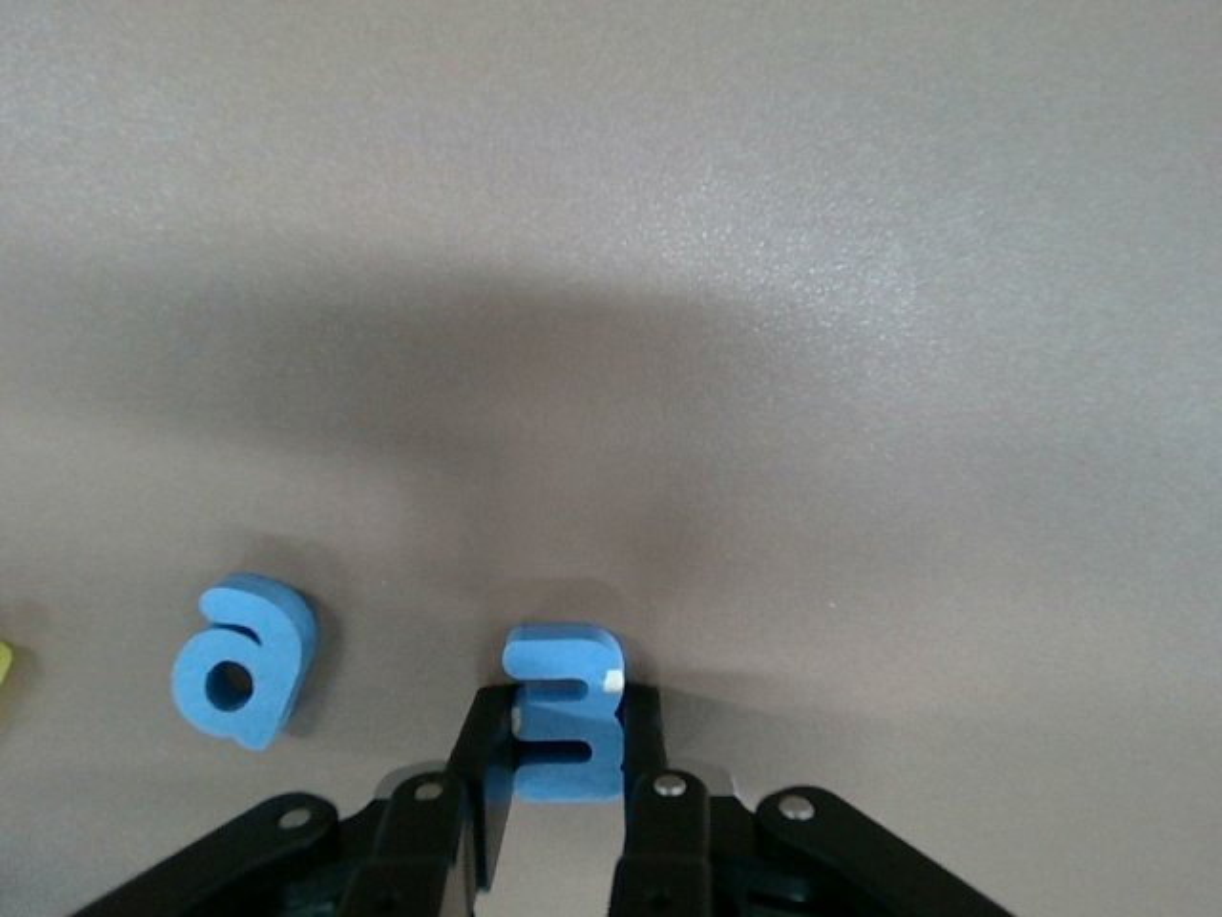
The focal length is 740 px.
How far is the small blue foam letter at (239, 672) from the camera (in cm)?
15.3
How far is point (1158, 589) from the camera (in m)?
0.147
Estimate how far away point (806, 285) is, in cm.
13.7
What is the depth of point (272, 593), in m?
0.147
